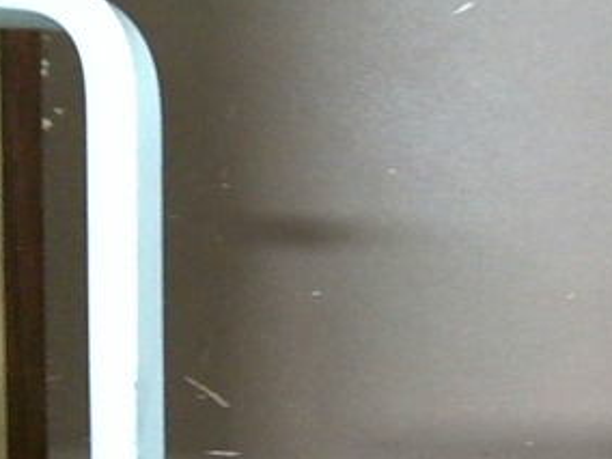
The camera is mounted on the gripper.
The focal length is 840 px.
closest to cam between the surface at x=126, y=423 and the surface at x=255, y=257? the surface at x=126, y=423
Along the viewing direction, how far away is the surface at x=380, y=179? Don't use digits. eleven inches
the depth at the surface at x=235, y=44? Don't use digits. eleven inches
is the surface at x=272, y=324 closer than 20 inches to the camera yes
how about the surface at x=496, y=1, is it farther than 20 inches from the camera no
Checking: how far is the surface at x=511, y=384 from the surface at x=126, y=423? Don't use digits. seven inches
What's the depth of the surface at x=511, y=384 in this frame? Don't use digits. ten inches
